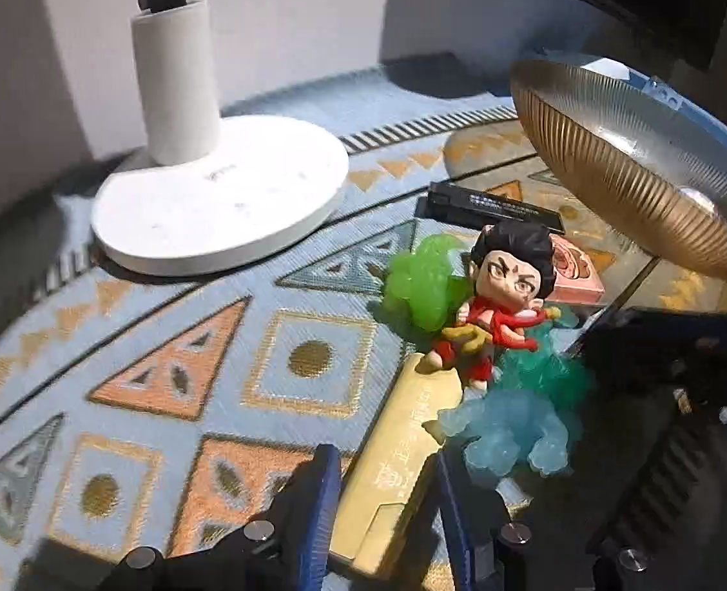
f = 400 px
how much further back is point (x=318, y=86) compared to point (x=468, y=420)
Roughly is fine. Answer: About 20 cm
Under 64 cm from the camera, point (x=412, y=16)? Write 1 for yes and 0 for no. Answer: 1
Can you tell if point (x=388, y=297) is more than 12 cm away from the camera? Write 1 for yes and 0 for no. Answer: 1
